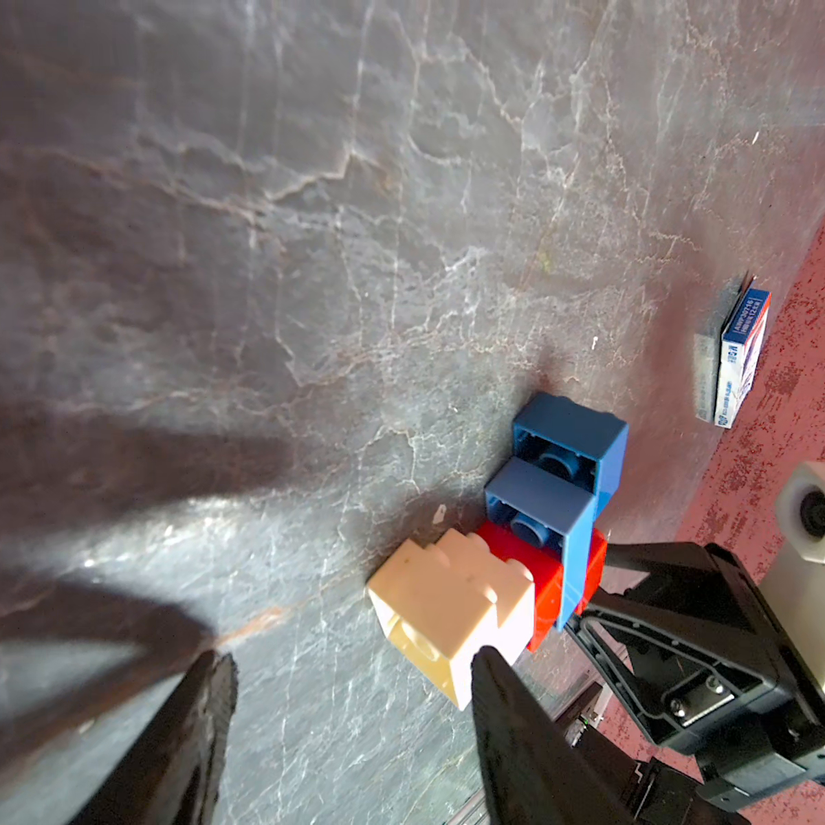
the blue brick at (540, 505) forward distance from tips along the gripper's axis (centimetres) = 7
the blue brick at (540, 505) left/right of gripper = right
